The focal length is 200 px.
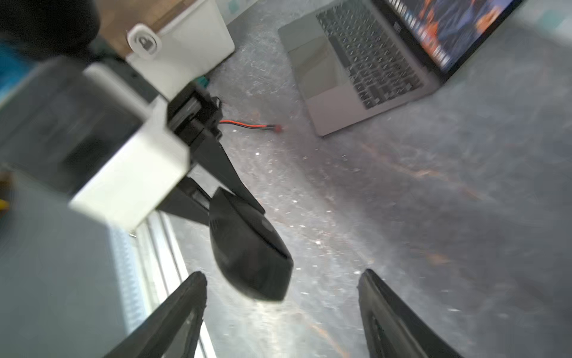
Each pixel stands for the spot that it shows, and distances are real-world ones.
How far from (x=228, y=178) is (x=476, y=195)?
34.2cm

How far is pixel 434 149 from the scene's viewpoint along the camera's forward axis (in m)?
0.32

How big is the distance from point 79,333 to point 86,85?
19.81 inches

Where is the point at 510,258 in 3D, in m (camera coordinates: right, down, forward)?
(0.287, 0.099, 0.251)

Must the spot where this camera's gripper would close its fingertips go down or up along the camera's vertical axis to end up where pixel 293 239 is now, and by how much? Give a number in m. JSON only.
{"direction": "down", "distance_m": 0.048}

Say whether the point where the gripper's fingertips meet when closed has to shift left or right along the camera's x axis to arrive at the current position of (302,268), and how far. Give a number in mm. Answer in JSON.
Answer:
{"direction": "right", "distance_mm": 32}

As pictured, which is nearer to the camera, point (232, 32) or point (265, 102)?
point (265, 102)

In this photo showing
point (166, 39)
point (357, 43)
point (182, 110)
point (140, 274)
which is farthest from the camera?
point (357, 43)

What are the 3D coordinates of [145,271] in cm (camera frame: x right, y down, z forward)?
(-24.7, 16.7, 36.4)

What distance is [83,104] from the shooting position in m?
0.06

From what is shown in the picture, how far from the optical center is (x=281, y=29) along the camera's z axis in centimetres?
50.0

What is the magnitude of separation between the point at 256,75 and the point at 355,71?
21.9 cm

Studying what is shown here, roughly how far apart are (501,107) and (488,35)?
0.370ft

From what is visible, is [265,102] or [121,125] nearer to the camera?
[121,125]

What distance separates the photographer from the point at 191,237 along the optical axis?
1.197 ft

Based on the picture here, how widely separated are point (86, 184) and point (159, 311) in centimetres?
4.6

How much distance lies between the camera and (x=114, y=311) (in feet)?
1.16

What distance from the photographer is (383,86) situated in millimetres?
369

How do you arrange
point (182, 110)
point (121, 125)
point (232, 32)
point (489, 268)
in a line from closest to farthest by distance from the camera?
1. point (121, 125)
2. point (182, 110)
3. point (489, 268)
4. point (232, 32)

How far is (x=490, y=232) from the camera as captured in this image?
26.4 cm

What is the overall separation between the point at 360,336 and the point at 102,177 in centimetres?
32.0

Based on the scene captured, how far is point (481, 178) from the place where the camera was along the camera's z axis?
0.29 m

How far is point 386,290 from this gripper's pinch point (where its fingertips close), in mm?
45

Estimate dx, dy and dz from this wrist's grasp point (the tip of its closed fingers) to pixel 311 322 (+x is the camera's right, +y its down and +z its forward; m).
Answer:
(0.041, 0.143, 0.183)

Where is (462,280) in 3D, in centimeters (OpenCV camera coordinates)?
(23.1, 12.7, 25.4)

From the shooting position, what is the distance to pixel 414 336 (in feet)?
0.20

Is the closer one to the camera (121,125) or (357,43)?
(121,125)
